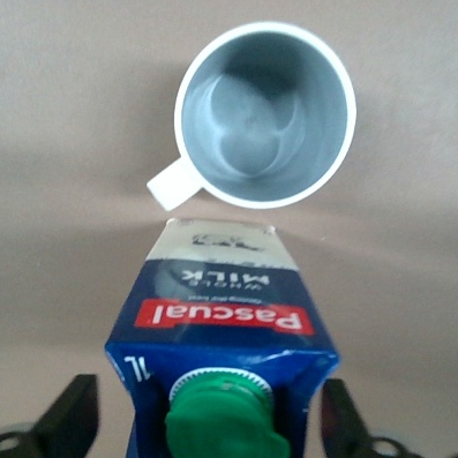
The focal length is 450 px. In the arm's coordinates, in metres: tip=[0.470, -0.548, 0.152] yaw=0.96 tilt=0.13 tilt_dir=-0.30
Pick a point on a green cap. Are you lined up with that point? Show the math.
Green cap: at (225, 444)
Spot straight below the gripper: (209, 408)
Error right in the image ~ 0.006 m
Error up in the image ~ 0.008 m (as if seen from straight overhead; perspective puts the point's pixel below the landing spot)
Image right, in the arm's axes = (cos(yaw), sin(yaw)) = (cos(0.96), sin(0.96)) = (0.574, 0.819)
Image up, in the arm's axes = (-sin(yaw), cos(yaw)) = (-0.819, 0.574)
Move = error right * image right + error up * image up = 0.006 * (0.574, 0.819) + 0.008 * (-0.819, 0.574) = (-0.003, 0.010) m
Goal = tip + move = (0.470, -0.548) + (-0.003, 0.010) = (0.467, -0.538) m
Distance to move = sqrt((-0.003)**2 + 0.010**2) = 0.010 m
Lined up (within 0.02 m)? 0.010 < 0.02, so yes
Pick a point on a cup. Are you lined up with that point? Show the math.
Cup: at (265, 107)
Spot straight below the gripper: (209, 408)
Error right in the image ~ 0.038 m
Error up in the image ~ 0.117 m
Image right, in the arm's axes = (cos(yaw), sin(yaw)) = (cos(0.96), sin(0.96)) = (0.574, 0.819)
Image up, in the arm's axes = (-sin(yaw), cos(yaw)) = (-0.819, 0.574)
Move = error right * image right + error up * image up = 0.038 * (0.574, 0.819) + 0.117 * (-0.819, 0.574) = (-0.074, 0.098) m
Goal = tip + move = (0.470, -0.548) + (-0.074, 0.098) = (0.396, -0.450) m
Distance to move = sqrt((-0.074)**2 + 0.098**2) = 0.123 m
Lined up (within 0.02 m)? 0.123 >= 0.02, so no
